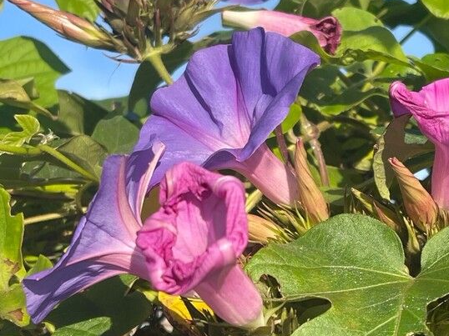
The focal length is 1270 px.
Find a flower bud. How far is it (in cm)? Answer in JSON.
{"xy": [288, 25], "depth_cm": 56.5}
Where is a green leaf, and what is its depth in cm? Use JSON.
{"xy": [99, 325], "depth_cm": 48.1}
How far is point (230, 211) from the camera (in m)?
0.36
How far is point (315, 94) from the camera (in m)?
0.60
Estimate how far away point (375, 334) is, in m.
0.39
